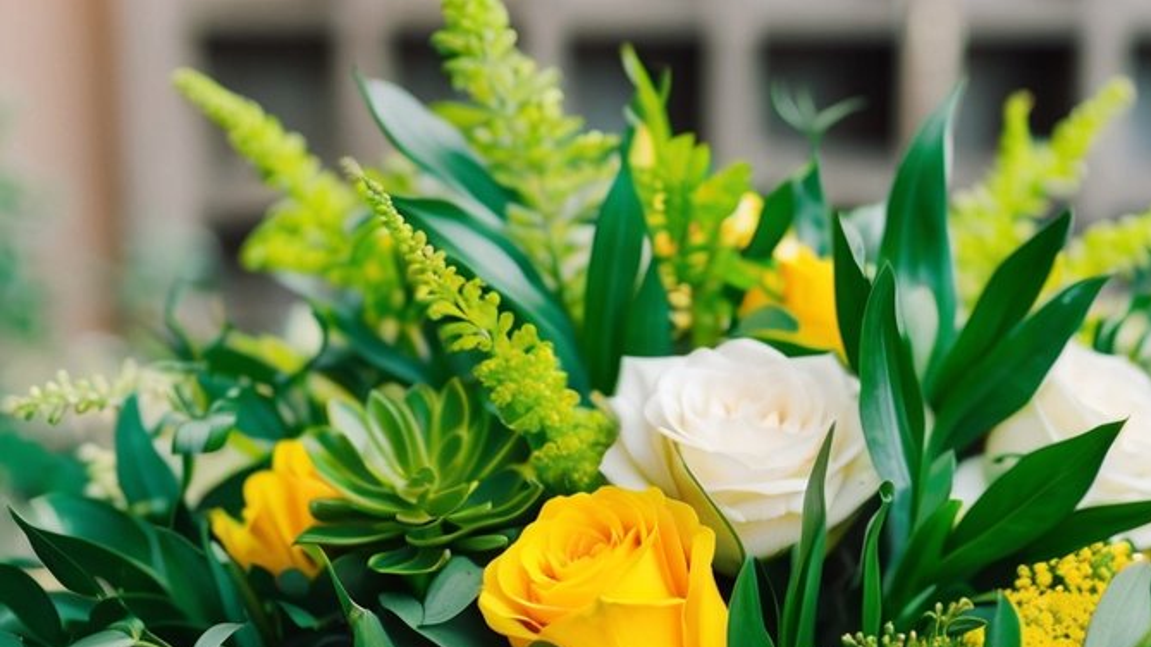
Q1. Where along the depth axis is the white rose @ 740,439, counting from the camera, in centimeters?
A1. 46.7 centimeters

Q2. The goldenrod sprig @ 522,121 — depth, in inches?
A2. 20.9 inches

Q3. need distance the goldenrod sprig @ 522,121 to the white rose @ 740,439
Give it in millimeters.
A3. 131 millimeters

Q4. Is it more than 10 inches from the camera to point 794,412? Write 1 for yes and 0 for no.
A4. 1

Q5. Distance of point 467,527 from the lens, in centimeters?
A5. 48.2 centimeters

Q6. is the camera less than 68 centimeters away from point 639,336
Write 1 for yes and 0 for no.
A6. 1

